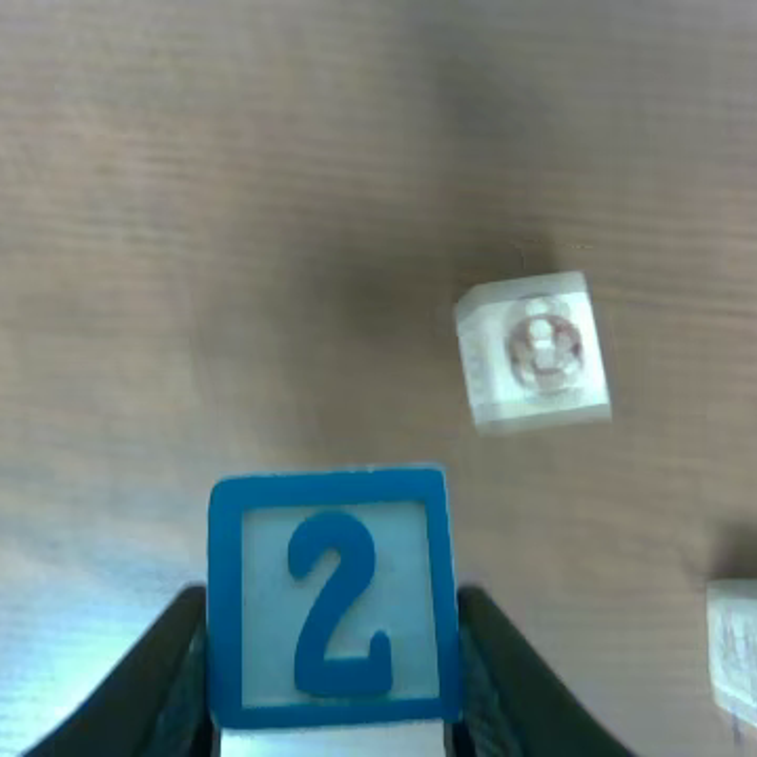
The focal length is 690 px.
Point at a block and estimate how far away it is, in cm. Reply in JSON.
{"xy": [331, 566], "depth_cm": 8.1}
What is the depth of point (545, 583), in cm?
19.9
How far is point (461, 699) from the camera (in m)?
0.079
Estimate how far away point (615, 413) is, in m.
0.206
